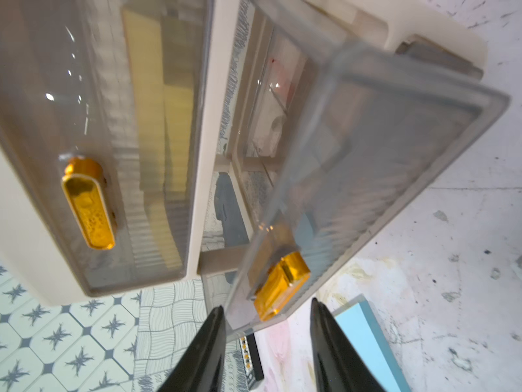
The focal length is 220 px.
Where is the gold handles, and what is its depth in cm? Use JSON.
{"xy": [89, 203], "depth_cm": 10.7}
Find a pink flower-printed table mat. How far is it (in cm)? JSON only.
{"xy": [464, 237], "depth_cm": 14.2}
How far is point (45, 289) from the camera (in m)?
0.154
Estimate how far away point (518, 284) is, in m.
0.120
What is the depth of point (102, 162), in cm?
10.2
